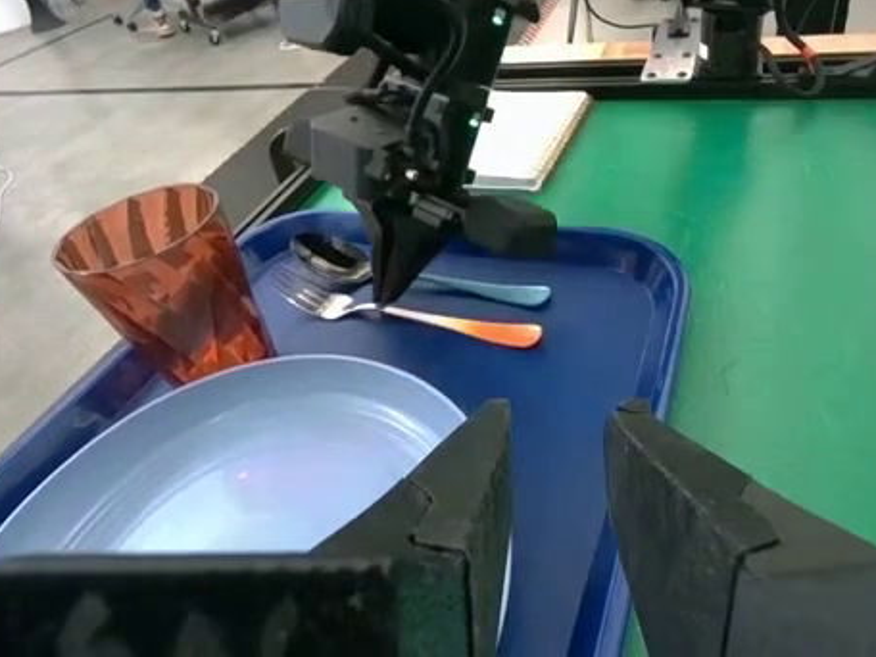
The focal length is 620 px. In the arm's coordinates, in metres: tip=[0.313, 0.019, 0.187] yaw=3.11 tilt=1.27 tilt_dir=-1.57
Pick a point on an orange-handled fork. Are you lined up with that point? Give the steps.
Orange-handled fork: pixel (456, 325)
Going straight down, the gripper lands: below the picture
Gap right in the picture ~ -0.059 m
Gap up in the picture ~ 0.262 m
Picture right, in the arm's axes = (cos(yaw), sin(yaw)) = (cos(3.11), sin(3.11)) = (-1.000, 0.032)
Picture up, in the arm's axes = (-sin(yaw), cos(yaw)) = (-0.032, -1.000)
Move = gap right * picture right + gap up * picture up = -0.059 * (-1.000, 0.032) + 0.262 * (-0.032, -1.000) = (0.051, -0.264) m
Target = tip + move = (0.313, 0.019) + (0.051, -0.264) = (0.364, -0.245) m
Distance to move = sqrt(0.051**2 + (-0.264)**2) = 0.269 m
Lined up (within 0.02 m)? 0.269 >= 0.02, so no
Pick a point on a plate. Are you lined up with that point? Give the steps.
Plate: pixel (246, 467)
Going straight down, the gripper lands: below the picture
Gap right in the picture ~ -0.177 m
Gap up in the picture ~ 0.156 m
Picture right, in the arm's axes = (cos(yaw), sin(yaw)) = (cos(3.11), sin(3.11)) = (-1.000, 0.032)
Picture up, in the arm's axes = (-sin(yaw), cos(yaw)) = (-0.032, -1.000)
Move = gap right * picture right + gap up * picture up = -0.177 * (-1.000, 0.032) + 0.156 * (-0.032, -1.000) = (0.172, -0.162) m
Target = tip + move = (0.313, 0.019) + (0.172, -0.162) = (0.485, -0.143) m
Distance to move = sqrt(0.172**2 + (-0.162)**2) = 0.236 m
Lined up (within 0.02 m)? 0.236 >= 0.02, so no
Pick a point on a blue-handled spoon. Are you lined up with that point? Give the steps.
Blue-handled spoon: pixel (494, 294)
Going straight down, the gripper lands: below the picture
Gap right in the picture ~ -0.033 m
Gap up in the picture ~ 0.290 m
Picture right, in the arm's axes = (cos(yaw), sin(yaw)) = (cos(3.11), sin(3.11)) = (-1.000, 0.032)
Picture up, in the arm's axes = (-sin(yaw), cos(yaw)) = (-0.032, -1.000)
Move = gap right * picture right + gap up * picture up = -0.033 * (-1.000, 0.032) + 0.290 * (-0.032, -1.000) = (0.024, -0.291) m
Target = tip + move = (0.313, 0.019) + (0.024, -0.291) = (0.337, -0.272) m
Distance to move = sqrt(0.024**2 + (-0.291)**2) = 0.292 m
Lined up (within 0.02 m)? 0.292 >= 0.02, so no
